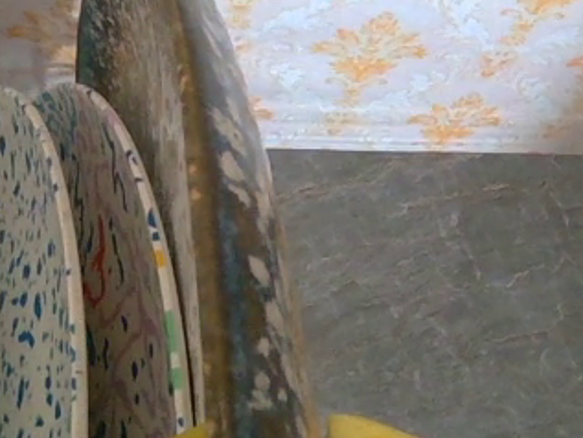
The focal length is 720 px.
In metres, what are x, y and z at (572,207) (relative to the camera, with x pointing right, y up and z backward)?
(0.183, 0.008, -0.463)

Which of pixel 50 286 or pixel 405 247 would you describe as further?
pixel 405 247

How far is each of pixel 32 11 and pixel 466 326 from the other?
28.2 centimetres

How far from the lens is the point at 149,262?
141mm

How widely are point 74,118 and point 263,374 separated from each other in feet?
0.461

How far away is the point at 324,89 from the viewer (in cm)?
38.4

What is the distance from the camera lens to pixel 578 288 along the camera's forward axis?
17.35 inches

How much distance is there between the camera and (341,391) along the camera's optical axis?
0.386 meters

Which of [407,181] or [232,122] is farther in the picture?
[407,181]

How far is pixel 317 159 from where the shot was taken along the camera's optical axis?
0.438 m

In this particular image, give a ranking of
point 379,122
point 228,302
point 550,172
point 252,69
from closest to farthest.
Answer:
1. point 228,302
2. point 252,69
3. point 379,122
4. point 550,172

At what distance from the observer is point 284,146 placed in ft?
1.428

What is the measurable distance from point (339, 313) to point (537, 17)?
0.187m

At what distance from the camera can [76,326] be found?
0.487ft

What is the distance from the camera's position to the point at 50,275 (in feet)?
0.540

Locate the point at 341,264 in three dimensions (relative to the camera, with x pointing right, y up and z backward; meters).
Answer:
(0.029, -0.025, -0.415)
